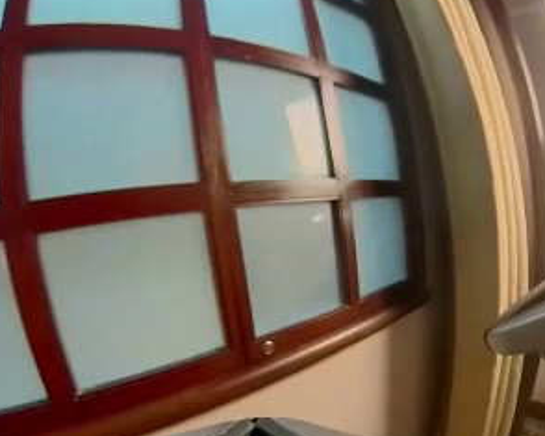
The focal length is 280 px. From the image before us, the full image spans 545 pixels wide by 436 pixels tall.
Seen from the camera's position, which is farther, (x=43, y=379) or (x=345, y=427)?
(x=345, y=427)

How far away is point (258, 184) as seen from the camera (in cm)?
46.4

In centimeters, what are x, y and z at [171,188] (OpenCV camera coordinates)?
(-13.7, -4.4, 37.5)

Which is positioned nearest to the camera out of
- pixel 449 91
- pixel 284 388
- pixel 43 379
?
pixel 43 379

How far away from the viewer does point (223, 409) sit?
1.199ft

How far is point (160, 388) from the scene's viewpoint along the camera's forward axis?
0.328 meters

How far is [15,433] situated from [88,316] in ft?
0.667

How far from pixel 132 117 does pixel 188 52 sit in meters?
0.148

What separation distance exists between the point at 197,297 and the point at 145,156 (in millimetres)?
207

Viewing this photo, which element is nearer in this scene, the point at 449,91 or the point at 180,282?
the point at 180,282

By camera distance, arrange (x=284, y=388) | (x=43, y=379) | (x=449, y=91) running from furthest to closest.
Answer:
(x=449, y=91), (x=284, y=388), (x=43, y=379)

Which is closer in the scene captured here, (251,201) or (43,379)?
(43,379)

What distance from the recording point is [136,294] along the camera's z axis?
1.074 ft

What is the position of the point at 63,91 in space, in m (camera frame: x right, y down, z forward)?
(-0.257, -0.172, 0.300)

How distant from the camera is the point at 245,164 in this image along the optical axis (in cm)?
45.3

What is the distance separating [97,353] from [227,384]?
20.1cm

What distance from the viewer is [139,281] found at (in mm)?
333

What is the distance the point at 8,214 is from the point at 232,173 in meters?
0.312

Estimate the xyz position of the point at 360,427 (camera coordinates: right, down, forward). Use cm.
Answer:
(22.2, 48.9, 53.4)

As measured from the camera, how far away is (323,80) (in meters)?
0.578

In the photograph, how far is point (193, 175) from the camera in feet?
1.306

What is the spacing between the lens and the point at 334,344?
503 mm

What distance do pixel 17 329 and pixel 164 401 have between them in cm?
22.2
